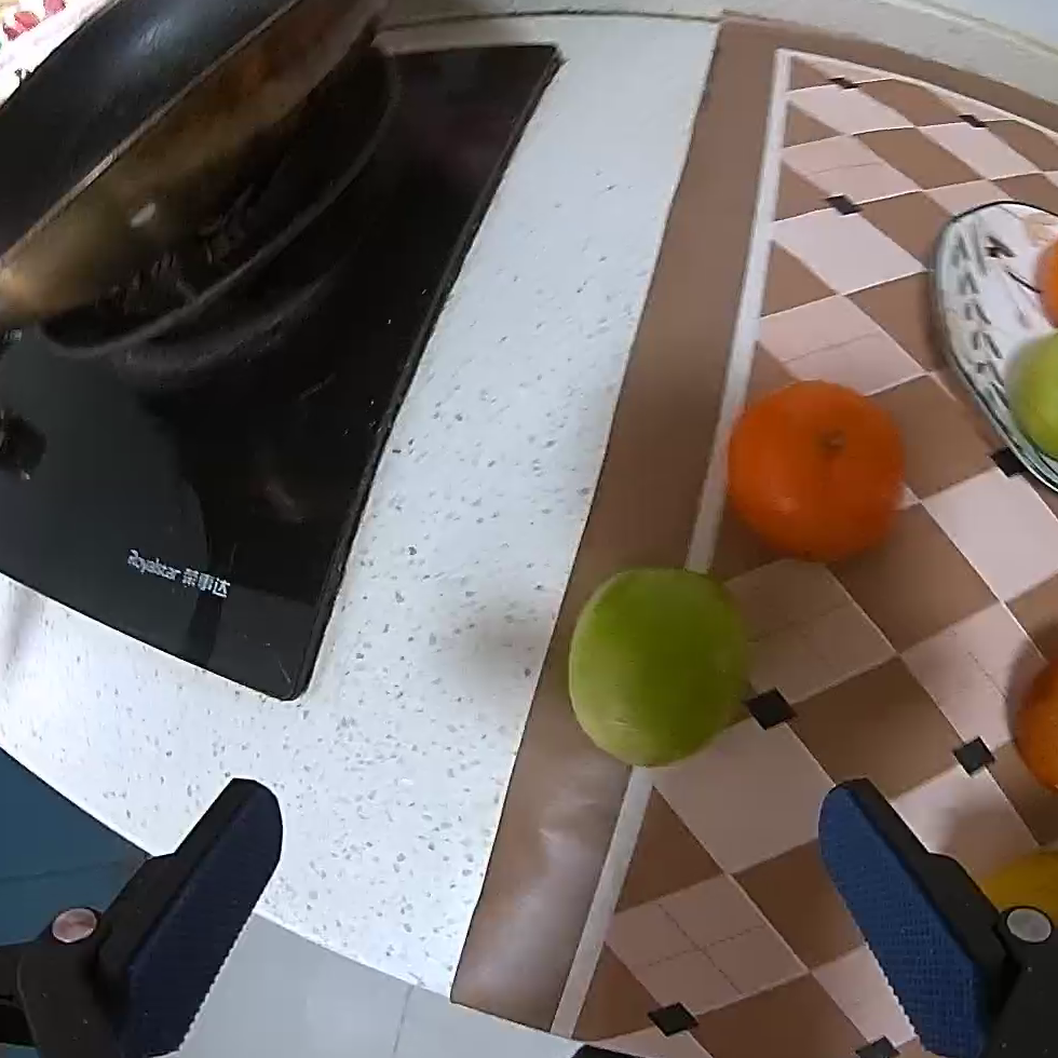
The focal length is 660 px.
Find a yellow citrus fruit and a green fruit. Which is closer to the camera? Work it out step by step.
Yellow citrus fruit: at (1055, 883), depth ≈ 14.9 cm
Green fruit: at (659, 639), depth ≈ 18.6 cm
Compare the depths: 14.9 < 18.6
Closer: yellow citrus fruit
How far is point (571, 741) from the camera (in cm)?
23.2
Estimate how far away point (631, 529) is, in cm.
24.4
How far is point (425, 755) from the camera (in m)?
0.240
